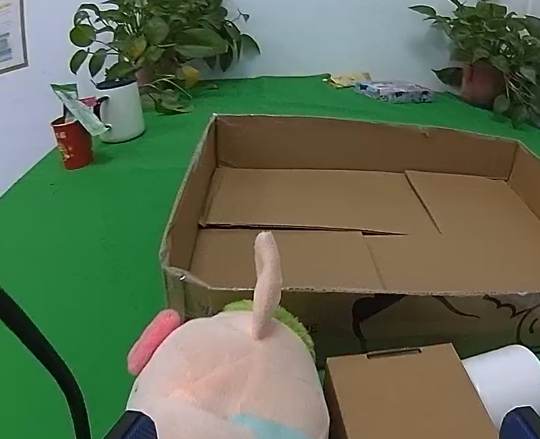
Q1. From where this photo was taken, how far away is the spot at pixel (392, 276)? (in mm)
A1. About 370 mm.

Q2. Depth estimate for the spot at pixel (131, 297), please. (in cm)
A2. About 36.3 cm.

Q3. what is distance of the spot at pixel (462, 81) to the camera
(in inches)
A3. About 44.2 in.

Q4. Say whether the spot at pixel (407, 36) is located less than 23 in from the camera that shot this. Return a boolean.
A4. False

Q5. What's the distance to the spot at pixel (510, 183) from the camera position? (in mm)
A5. About 560 mm.

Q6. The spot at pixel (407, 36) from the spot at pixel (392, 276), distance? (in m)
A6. About 0.979 m.

